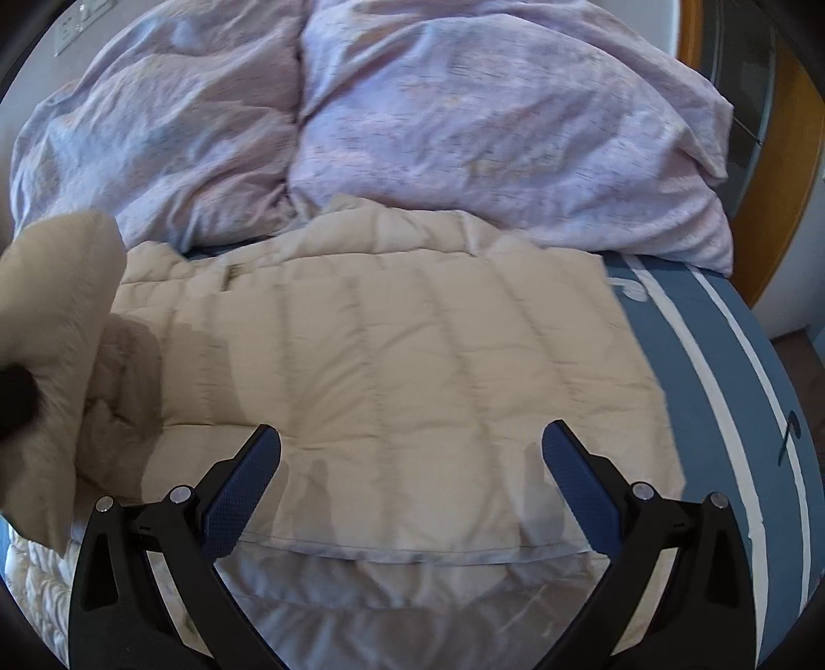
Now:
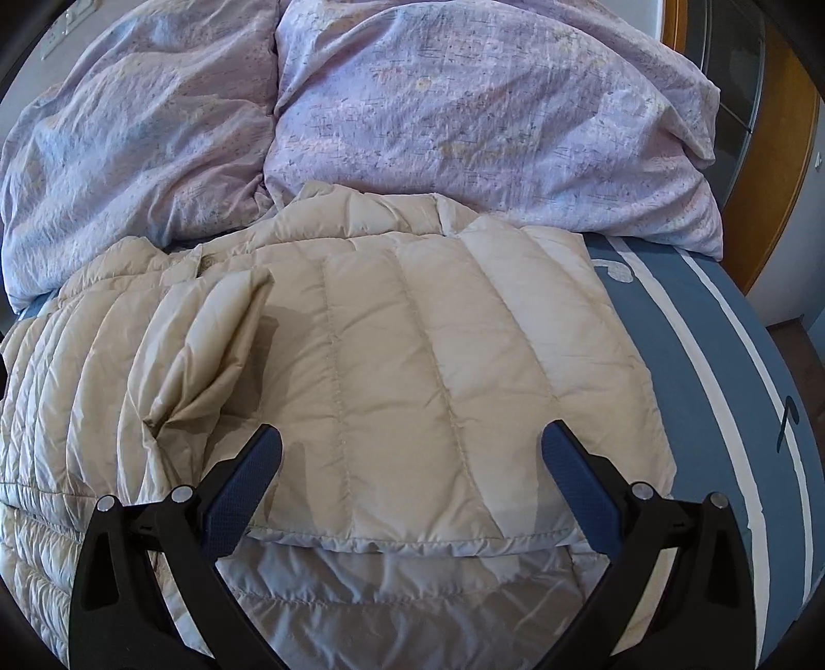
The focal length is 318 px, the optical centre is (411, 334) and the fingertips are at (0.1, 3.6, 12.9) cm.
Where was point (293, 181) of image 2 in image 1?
[318, 192]
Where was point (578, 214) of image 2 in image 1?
[597, 234]
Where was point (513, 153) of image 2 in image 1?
[537, 173]
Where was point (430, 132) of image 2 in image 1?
[457, 149]
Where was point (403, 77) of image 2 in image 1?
[431, 93]
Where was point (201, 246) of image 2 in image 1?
[227, 256]
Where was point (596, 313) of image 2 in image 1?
[616, 334]
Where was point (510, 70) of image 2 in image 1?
[536, 91]
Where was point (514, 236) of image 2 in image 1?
[538, 258]
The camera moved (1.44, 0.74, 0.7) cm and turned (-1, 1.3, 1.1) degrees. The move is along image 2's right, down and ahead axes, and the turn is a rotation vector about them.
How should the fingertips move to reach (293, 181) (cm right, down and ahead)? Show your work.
Match in image 1: (318, 192)
Lens distortion: too large to triangulate
Depth ≈ 25.5 cm
Right of the camera ≈ -10.9 cm
Down from the camera ≈ -14.2 cm
From the fingertips = (right, down, depth) − fingertips = (-10.9, -14.2, 25.5) − (0.1, 3.6, 12.9) = (-11.0, -17.8, 12.6) cm
Between the fingers? no
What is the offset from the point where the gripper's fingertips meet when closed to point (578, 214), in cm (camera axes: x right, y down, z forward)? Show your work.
Match in image 1: (597, 234)
Lens distortion: too large to triangulate
Depth ≈ 25.0 cm
Right of the camera ≈ 15.5 cm
Down from the camera ≈ -11.1 cm
From the fingertips = (right, down, depth) − fingertips = (15.5, -11.1, 25.0) − (0.1, 3.6, 12.9) = (15.4, -14.7, 12.1) cm
Between the fingers? no
